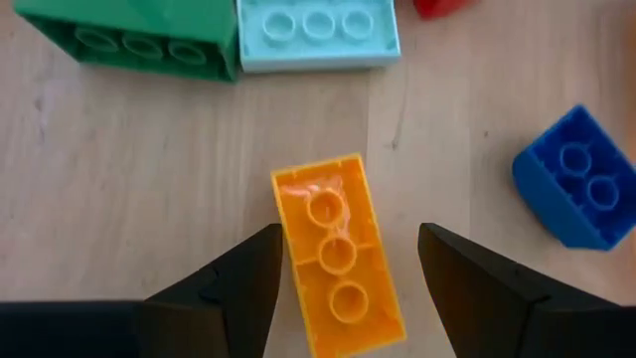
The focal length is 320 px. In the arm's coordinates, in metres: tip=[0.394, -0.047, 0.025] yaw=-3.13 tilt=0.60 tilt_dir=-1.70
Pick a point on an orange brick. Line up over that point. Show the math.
Orange brick: pixel (339, 255)
Going straight down, the gripper lands at: (350, 234)
Gap right in the image ~ -0.004 m
Gap up in the image ~ -0.006 m
Image right, in the arm's axes = (cos(yaw), sin(yaw)) = (cos(-3.13), sin(-3.13)) = (-1.000, -0.012)
Image up, in the arm's axes = (-sin(yaw), cos(yaw)) = (0.012, -1.000)
Move = gap right * image right + gap up * image up = -0.004 * (-1.000, -0.012) + (-0.006) * (0.012, -1.000) = (0.004, 0.006) m
Goal = tip + move = (0.394, -0.047) + (0.004, 0.006) = (0.398, -0.041) m
Length of the move = sqrt(0.004**2 + 0.006**2) = 0.007 m
Lined up already (within 0.02 m)? 0.007 < 0.02, so yes
